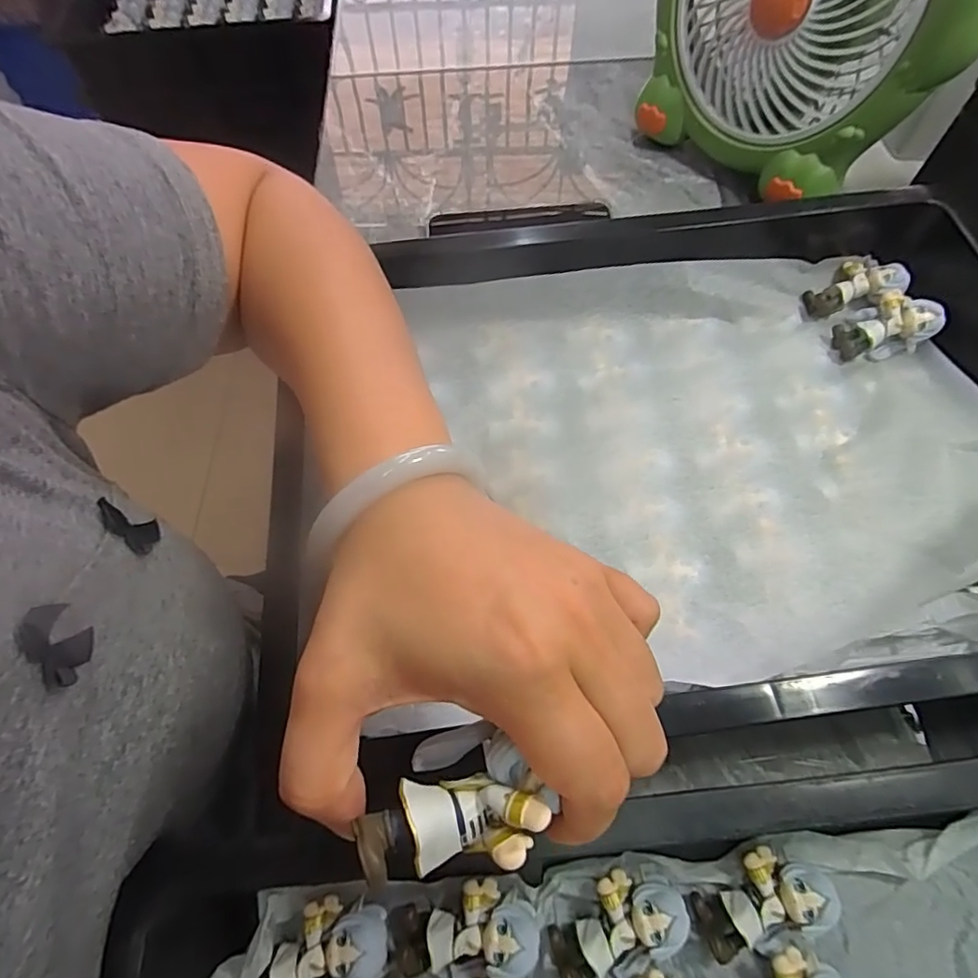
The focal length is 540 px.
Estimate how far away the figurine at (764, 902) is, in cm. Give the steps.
Edges: (690, 909), (840, 909)
Physical span ≈ 7.0 cm
Span in the image = 840 − 690 = 150 px
Depth = focal length × physical span / span in the image = 540 × 7.0 / 150 = 25.2 cm
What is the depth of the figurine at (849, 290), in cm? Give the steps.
Edges: (801, 302), (906, 268)
Physical span ≈ 7.9 cm
Span in the image = √((906 − 801)² + (302 − 268)²) = 110 px
Depth = focal length × physical span / span in the image = 540 × 7.9 / 110 = 38.8 cm
